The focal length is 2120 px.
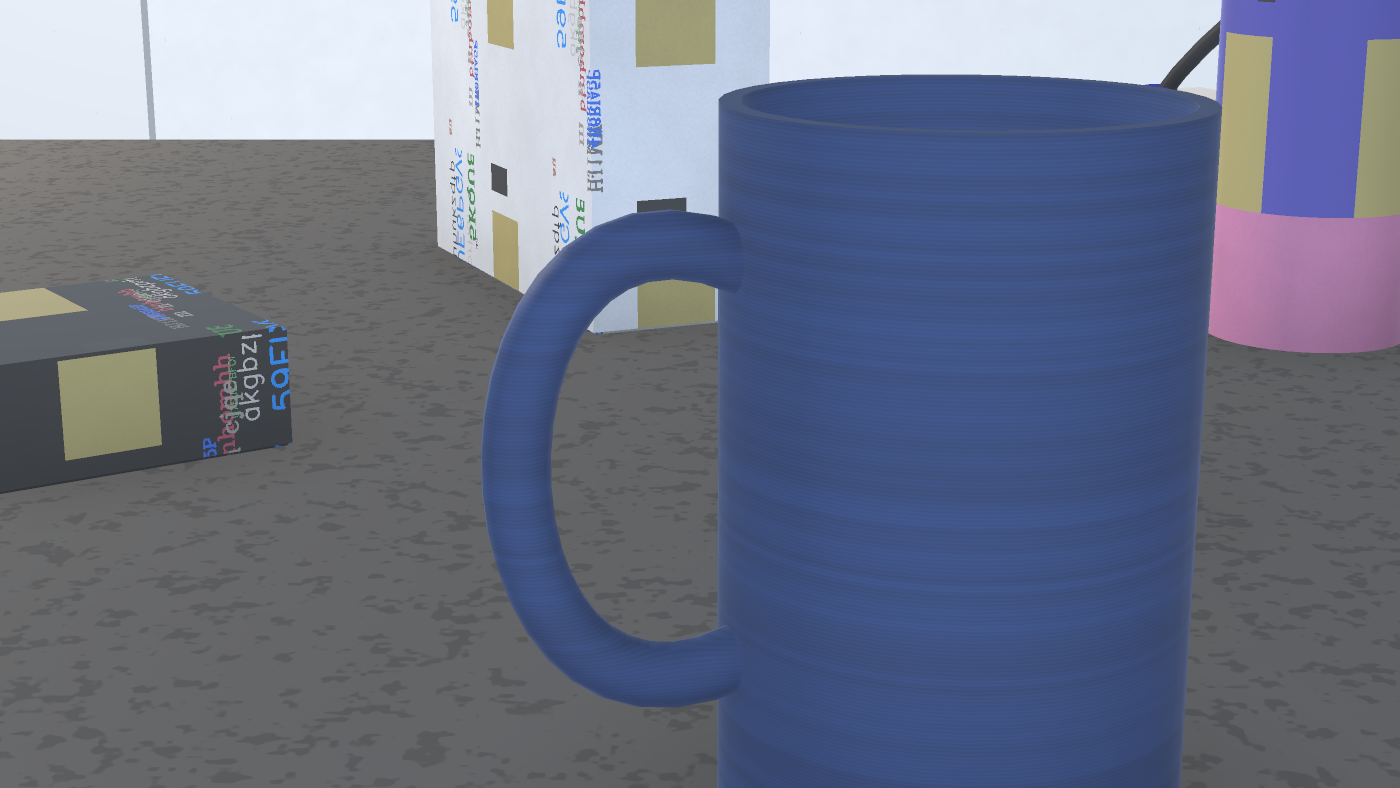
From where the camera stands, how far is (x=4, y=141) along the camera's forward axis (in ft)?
3.48

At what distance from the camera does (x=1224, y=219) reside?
2.069 ft

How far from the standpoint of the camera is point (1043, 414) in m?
0.28

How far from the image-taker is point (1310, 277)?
0.61m

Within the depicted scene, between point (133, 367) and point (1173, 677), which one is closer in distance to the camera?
point (1173, 677)

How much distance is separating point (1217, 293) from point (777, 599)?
0.37 m

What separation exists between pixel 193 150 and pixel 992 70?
2.83m

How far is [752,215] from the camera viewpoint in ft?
0.96

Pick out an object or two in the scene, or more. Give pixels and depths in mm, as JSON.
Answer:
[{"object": "mug", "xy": [913, 432], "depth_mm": 283}]

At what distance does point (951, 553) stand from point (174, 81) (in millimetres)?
3438

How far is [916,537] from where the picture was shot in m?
0.29

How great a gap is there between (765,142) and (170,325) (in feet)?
0.89

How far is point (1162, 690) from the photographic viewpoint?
0.30 meters

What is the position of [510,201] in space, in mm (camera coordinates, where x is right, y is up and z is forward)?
(-63, 64, 701)

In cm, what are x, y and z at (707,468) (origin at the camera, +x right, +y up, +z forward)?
(0.2, -1.8, 50.6)

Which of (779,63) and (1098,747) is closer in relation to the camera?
(1098,747)

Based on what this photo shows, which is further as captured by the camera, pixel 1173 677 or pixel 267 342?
pixel 267 342

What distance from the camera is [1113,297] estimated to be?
0.921 feet
